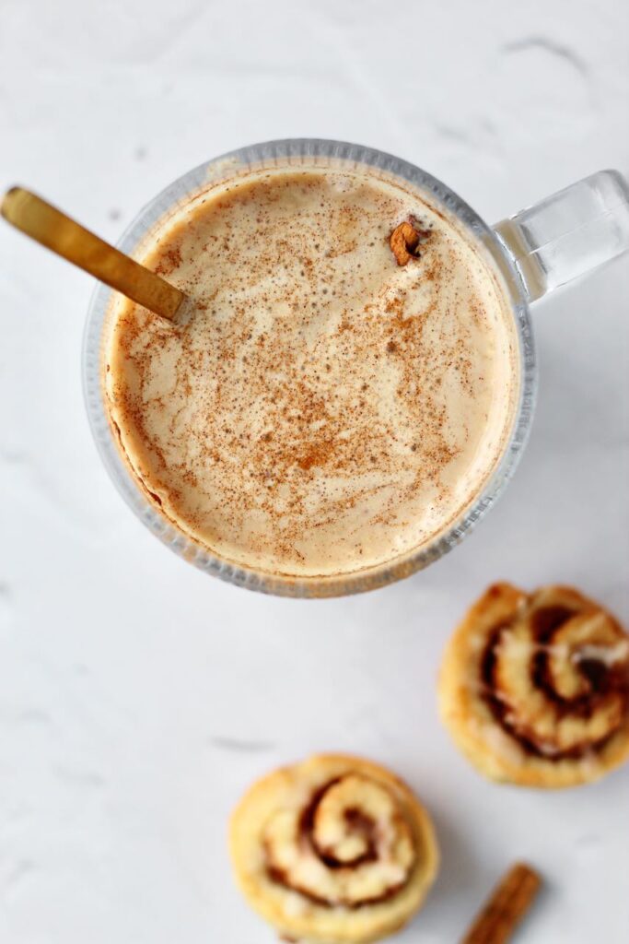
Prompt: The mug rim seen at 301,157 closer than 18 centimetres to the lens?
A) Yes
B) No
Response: B

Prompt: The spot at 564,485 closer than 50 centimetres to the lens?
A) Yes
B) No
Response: A

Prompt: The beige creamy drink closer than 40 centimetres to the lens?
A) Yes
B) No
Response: A

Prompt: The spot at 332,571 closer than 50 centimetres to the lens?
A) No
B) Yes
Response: B

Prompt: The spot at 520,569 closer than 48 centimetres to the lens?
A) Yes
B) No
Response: A

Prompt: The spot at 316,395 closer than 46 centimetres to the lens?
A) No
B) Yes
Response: B

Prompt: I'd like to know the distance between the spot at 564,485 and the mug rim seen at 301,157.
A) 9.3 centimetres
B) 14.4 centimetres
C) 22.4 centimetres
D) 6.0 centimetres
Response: A

